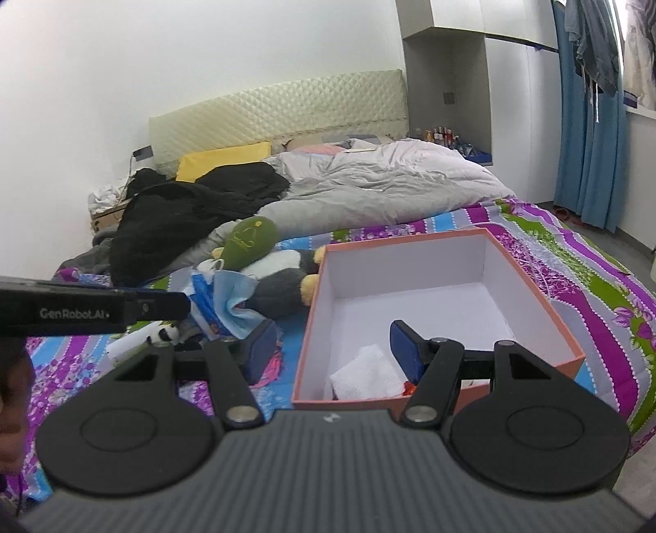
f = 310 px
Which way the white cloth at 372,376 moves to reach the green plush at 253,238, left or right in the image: left.
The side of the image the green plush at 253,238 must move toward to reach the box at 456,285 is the right.
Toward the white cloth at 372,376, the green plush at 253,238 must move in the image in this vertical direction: down.
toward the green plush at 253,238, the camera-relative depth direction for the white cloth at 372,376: farther
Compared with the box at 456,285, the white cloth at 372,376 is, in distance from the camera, closer.
